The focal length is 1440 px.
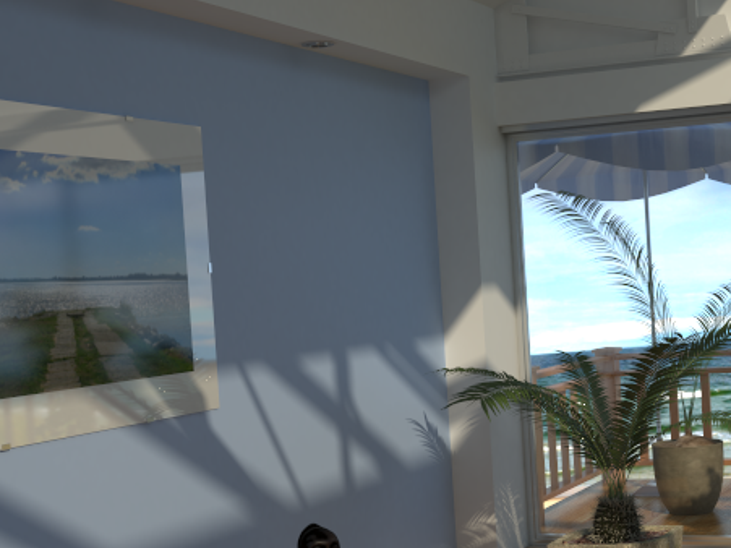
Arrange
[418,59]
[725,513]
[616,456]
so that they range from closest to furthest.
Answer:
[616,456], [418,59], [725,513]

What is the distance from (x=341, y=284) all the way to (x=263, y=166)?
69 cm

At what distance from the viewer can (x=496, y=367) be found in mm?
6568

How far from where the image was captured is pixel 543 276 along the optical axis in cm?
677

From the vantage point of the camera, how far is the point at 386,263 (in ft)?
19.9

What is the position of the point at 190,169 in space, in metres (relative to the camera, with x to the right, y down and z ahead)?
(-0.56, -0.34, 4.82)

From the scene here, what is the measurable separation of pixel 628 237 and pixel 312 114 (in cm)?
178

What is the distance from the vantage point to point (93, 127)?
4388 mm

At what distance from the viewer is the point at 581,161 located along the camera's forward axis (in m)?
6.67

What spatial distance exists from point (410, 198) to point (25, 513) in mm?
2737

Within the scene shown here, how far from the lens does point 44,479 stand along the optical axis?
4105 millimetres

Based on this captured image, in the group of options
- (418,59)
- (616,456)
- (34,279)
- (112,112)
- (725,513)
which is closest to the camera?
(34,279)

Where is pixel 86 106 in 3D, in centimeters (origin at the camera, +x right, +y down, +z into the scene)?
(-81, -49, 438)

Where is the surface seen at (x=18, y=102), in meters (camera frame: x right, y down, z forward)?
(-0.94, -0.47, 4.11)

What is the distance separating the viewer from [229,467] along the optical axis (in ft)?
16.2

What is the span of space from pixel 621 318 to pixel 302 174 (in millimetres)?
1893

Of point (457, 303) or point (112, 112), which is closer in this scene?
point (112, 112)

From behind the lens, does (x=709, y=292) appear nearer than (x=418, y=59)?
No

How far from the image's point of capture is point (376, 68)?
6.10 metres

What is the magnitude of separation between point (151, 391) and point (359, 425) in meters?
1.39

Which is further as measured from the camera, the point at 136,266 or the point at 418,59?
the point at 418,59

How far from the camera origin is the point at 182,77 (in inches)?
190

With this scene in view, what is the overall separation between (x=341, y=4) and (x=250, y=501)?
6.08 feet
